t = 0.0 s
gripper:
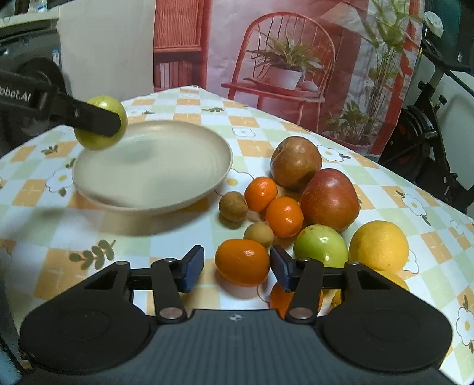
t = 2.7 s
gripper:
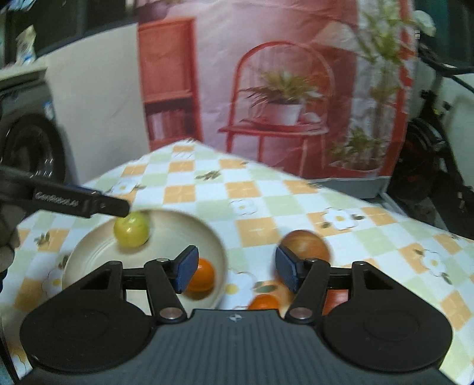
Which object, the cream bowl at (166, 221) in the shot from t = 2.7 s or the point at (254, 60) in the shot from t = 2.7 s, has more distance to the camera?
the point at (254, 60) in the shot from t = 2.7 s

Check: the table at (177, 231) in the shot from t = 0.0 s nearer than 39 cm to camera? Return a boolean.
true

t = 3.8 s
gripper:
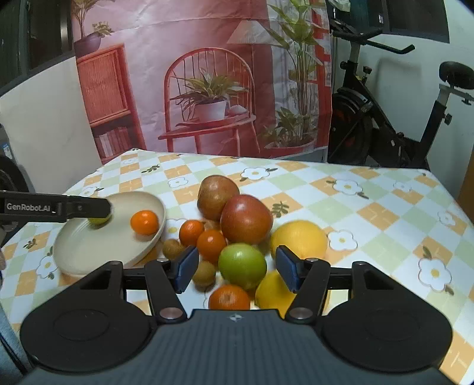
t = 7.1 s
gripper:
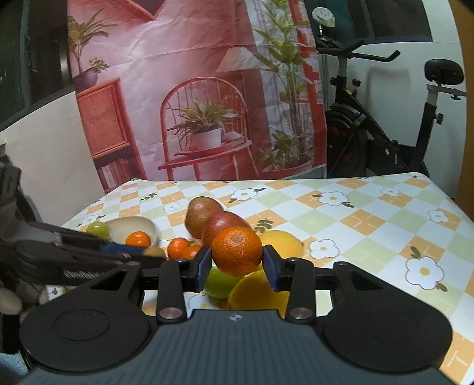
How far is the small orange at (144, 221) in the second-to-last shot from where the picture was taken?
28.2 cm

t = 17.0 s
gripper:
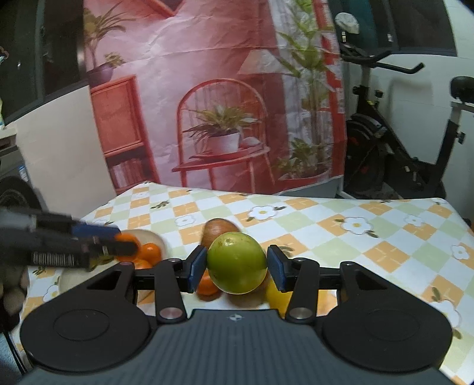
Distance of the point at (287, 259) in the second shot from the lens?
10.7 cm

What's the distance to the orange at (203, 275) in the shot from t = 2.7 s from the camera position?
19.9 cm

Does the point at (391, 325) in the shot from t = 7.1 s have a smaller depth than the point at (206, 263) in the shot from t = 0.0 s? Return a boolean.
true

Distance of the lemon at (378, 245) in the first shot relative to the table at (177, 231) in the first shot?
17.6 cm

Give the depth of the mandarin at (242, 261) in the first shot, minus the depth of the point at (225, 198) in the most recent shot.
-36.7 cm

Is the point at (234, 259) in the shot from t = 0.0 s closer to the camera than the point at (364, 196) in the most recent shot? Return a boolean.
true

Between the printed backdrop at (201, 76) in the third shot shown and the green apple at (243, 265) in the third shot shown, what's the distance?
85.4 cm

